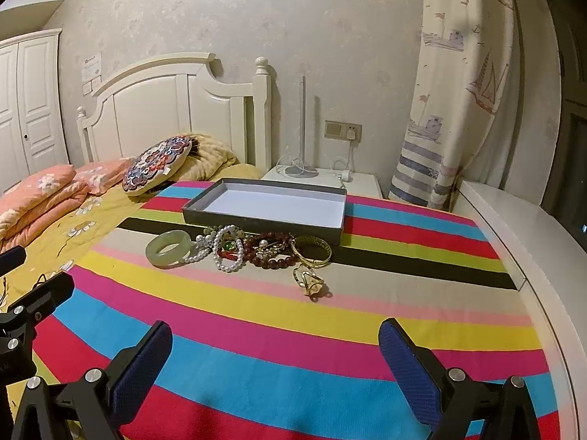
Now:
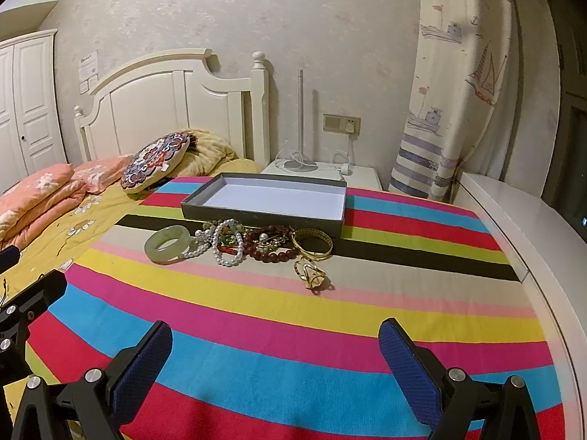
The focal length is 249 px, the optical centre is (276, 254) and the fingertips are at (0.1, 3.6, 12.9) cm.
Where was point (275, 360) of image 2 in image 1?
[271, 366]
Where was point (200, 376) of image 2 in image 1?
[196, 380]
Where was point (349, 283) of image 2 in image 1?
[346, 290]
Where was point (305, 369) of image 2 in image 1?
[300, 375]
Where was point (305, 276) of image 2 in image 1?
[303, 283]
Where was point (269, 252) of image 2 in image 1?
[269, 259]
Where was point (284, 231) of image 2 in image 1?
[284, 237]
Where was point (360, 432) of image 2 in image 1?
[353, 437]
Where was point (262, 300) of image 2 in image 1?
[261, 306]
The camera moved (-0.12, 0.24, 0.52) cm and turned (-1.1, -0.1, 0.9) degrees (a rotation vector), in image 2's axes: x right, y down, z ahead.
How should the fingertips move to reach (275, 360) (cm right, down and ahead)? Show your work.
In image 1: (271, 366)
Lens distortion: small
Without the rotation = (271, 366) rotated by (1.1, 0.1, -0.9) degrees = (273, 360)
Disparity in x = 273 − 275 = -2 px, too small to triangulate
Depth by eye ≈ 22.2 cm
Right of the camera ≈ -0.1 cm
Down from the camera ≈ 10.1 cm
From the fingertips = (right, down, depth) − fingertips = (-0.1, 10.1, 22.2) − (0.1, 3.6, 12.9) = (-0.2, 6.5, 9.3) cm
Between the fingers? no
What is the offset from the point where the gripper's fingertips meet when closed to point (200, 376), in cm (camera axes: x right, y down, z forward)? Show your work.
In image 1: (196, 380)
Lens distortion: too large to triangulate
Depth by eye ≈ 20.8 cm
Right of the camera ≈ -7.2 cm
Down from the camera ≈ 11.5 cm
From the fingertips = (right, down, depth) − fingertips = (-7.2, 11.5, 20.8) − (0.1, 3.6, 12.9) = (-7.3, 7.9, 7.9) cm
Between the fingers? no
